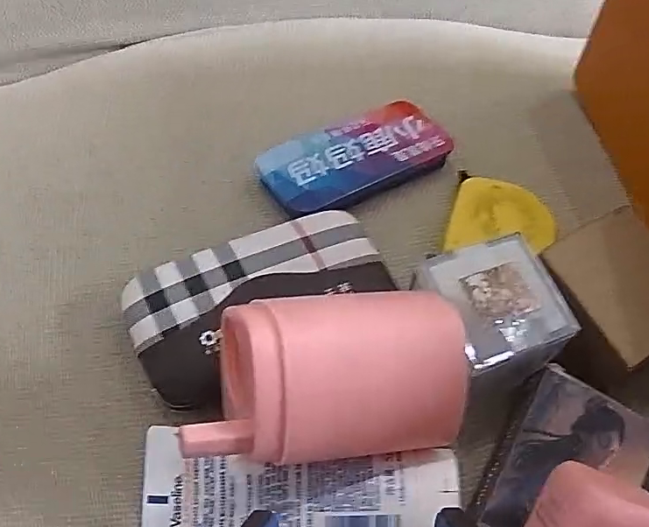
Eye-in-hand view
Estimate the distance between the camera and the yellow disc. 0.277 m.
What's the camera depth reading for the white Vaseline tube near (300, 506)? 0.204 m.
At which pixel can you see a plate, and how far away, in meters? Not in frame.
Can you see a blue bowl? No.
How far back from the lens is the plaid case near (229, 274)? 0.244 m.
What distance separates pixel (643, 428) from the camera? 0.218 m.
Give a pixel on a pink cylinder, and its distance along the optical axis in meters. (343, 381), 0.187 m
